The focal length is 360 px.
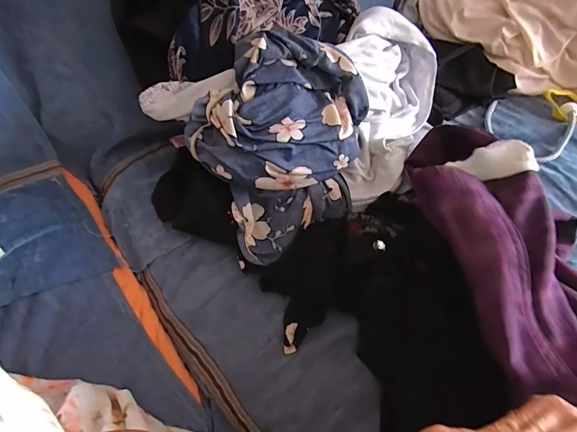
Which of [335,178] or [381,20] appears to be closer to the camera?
[335,178]

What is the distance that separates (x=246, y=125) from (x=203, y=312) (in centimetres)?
21.1

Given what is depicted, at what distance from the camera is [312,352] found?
0.362m

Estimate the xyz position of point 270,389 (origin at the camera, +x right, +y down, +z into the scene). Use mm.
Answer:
(-17, 171, 354)

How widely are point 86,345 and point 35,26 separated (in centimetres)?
39.7

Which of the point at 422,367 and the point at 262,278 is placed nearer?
the point at 422,367

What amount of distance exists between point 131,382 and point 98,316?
0.283 ft

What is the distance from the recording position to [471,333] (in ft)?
1.062

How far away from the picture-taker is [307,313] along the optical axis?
376mm

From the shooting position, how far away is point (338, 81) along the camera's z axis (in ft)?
1.276

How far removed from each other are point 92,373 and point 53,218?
0.196 metres

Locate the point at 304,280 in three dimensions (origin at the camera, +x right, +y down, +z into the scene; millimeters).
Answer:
(16, 68, 378)

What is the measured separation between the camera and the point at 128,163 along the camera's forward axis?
1.665ft

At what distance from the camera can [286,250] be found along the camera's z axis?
398 millimetres

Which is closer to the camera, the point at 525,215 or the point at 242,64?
the point at 525,215

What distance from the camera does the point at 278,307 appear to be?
392 mm

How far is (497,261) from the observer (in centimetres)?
27.6

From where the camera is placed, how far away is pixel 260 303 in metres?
0.396

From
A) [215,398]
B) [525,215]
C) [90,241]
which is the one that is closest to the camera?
[525,215]

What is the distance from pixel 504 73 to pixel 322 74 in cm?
38.8

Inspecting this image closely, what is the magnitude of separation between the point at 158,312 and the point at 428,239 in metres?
0.318

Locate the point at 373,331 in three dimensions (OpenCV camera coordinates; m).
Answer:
(0.085, 0.115, 0.359)

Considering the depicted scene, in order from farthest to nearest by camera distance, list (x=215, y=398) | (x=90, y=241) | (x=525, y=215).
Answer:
(x=90, y=241) → (x=215, y=398) → (x=525, y=215)
